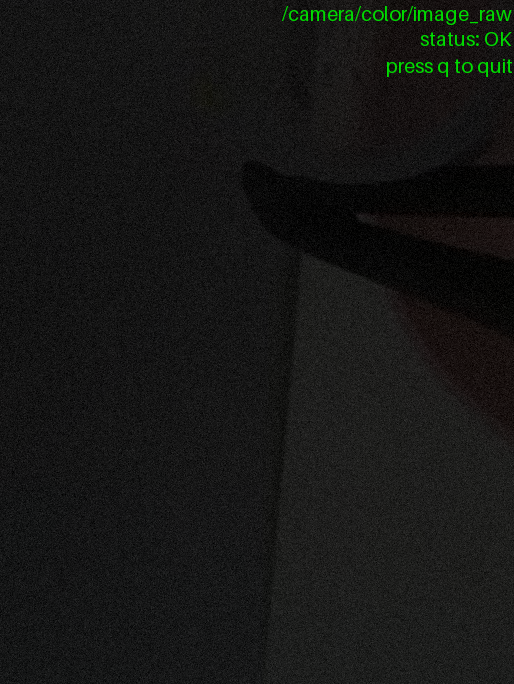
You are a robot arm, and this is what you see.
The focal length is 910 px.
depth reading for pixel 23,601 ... 254 mm
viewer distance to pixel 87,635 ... 276 mm
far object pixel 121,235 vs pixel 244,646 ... Pixel 244,646
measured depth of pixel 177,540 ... 298 mm
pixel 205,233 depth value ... 278 mm
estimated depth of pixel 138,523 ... 282 mm
